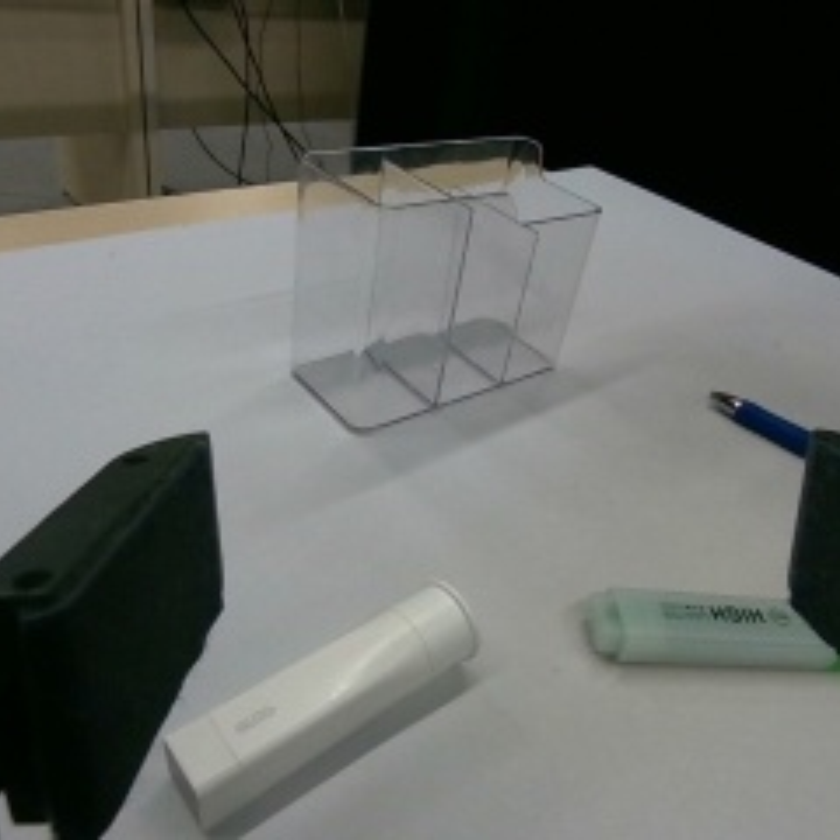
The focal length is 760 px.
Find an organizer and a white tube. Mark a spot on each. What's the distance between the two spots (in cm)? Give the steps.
Organizer: at (446, 239), depth ~ 29.0 cm
White tube: at (232, 750), depth ~ 18.4 cm
Offset across the image ~ 15.8 cm
Depth offset = 29.0 - 18.4 = 10.6 cm
Total distance = sqrt(offset across the image**2 + depth offset**2) = sqrt(15.8**2 + 10.6**2) = 19.0 cm
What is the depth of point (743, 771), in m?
0.223
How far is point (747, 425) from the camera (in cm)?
37.6
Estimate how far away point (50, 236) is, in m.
0.474
